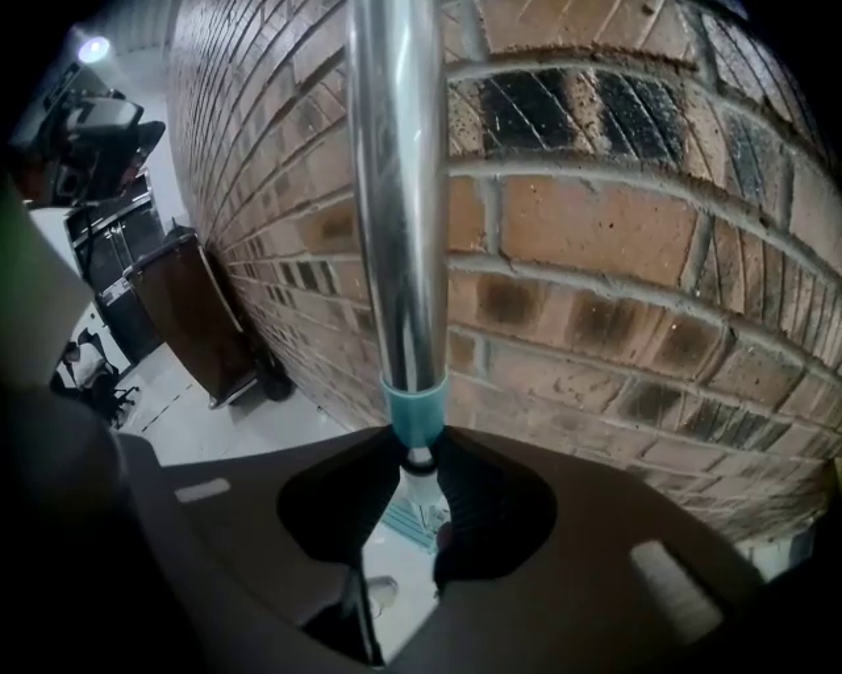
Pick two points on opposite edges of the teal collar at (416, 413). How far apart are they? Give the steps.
Real size ≈ 2.5 cm
Opposite edges: (390, 414), (444, 413)
Size in the image = √((444 − 390)² + (414 − 413)²) = 54 px
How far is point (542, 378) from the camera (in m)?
0.152
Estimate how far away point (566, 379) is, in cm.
13.9
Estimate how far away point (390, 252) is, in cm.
6.2
